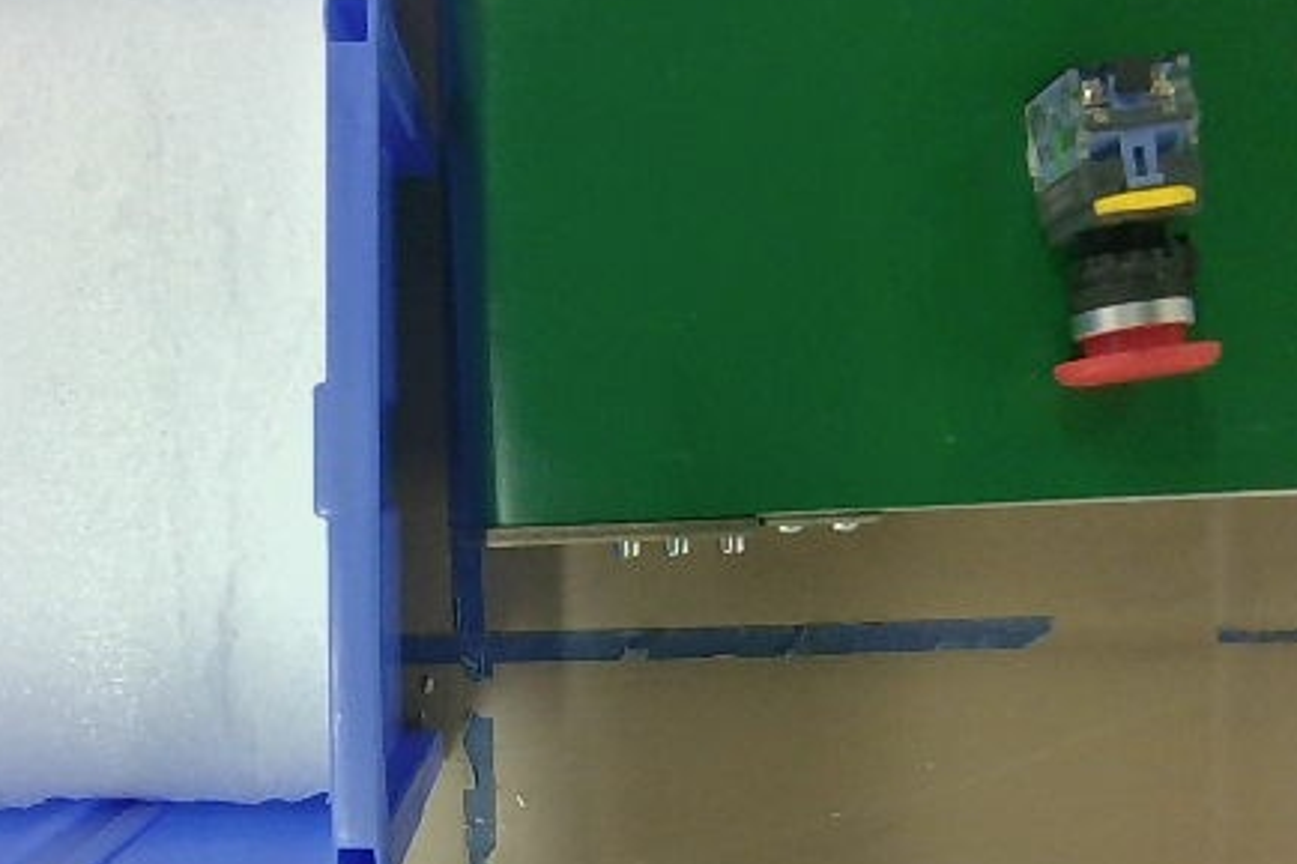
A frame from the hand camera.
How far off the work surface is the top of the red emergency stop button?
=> approx. 8.9 cm
